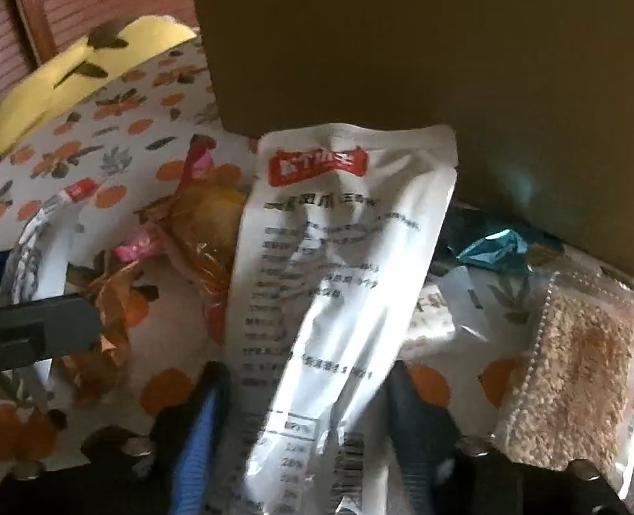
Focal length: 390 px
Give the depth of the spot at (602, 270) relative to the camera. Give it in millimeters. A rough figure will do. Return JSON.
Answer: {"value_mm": 148}
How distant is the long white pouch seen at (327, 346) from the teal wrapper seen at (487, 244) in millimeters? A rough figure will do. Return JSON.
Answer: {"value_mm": 83}
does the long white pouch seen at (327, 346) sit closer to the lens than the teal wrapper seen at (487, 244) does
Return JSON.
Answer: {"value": true}
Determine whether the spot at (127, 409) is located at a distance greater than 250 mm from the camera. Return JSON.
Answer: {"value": false}
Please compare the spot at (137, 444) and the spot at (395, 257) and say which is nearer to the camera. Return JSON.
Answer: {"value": "spot at (137, 444)"}
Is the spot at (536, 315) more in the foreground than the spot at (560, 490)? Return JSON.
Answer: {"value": false}
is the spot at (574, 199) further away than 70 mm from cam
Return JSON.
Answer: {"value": true}
